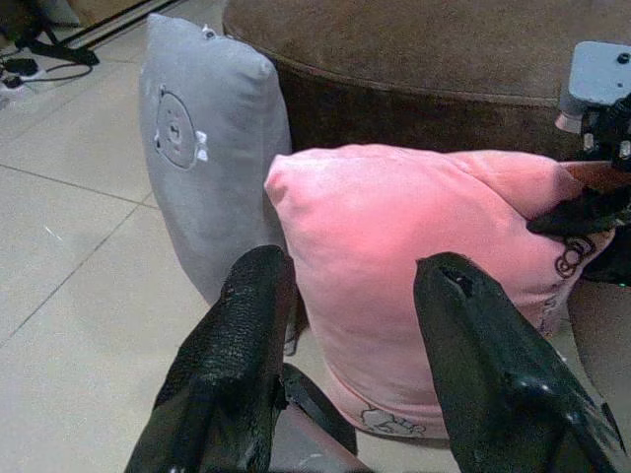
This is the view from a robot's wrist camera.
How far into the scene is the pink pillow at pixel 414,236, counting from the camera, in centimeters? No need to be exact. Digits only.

32

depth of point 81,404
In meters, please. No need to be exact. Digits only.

0.59

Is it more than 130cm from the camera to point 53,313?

No

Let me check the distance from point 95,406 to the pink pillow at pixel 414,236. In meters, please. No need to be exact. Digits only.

0.55

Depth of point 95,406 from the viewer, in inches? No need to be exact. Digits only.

23

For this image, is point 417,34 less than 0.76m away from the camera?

Yes

